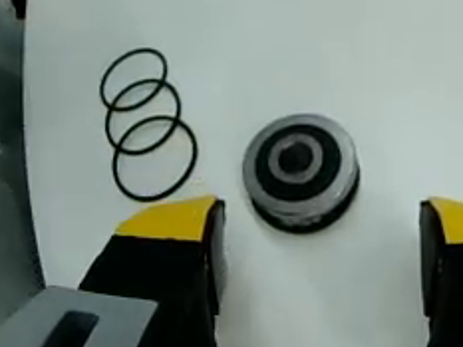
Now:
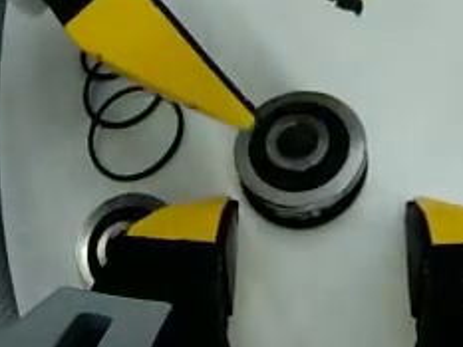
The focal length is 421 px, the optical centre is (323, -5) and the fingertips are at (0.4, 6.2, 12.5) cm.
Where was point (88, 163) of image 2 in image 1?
[114, 188]
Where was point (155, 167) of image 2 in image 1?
[174, 188]
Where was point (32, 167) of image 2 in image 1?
[59, 195]
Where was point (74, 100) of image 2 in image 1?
[97, 131]
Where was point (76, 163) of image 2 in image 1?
[102, 189]
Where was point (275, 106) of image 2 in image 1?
[275, 128]
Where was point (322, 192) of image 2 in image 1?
[320, 200]
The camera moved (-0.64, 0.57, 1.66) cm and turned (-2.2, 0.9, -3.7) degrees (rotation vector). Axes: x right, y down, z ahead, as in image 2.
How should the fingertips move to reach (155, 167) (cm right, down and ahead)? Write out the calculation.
In image 1: (174, 188)
Lens distortion: too large to triangulate
Estimated depth ≈ 13.7 cm
Right of the camera ≈ -6.1 cm
Down from the camera ≈ 6.3 cm
Offset = (right, down, depth) - fingertips = (-6.1, 6.3, 13.7) - (0.4, 6.2, 12.5) = (-6.5, 0.1, 1.2) cm
Between the fingers? no
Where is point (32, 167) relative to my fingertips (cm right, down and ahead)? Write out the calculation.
In image 1: (59, 195)
Lens distortion: too large to triangulate
Estimated depth ≈ 13.9 cm
Right of the camera ≈ -12.6 cm
Down from the camera ≈ 7.5 cm
Offset = (right, down, depth) - fingertips = (-12.6, 7.5, 13.9) - (0.4, 6.2, 12.5) = (-13.0, 1.3, 1.4) cm
Between the fingers? no
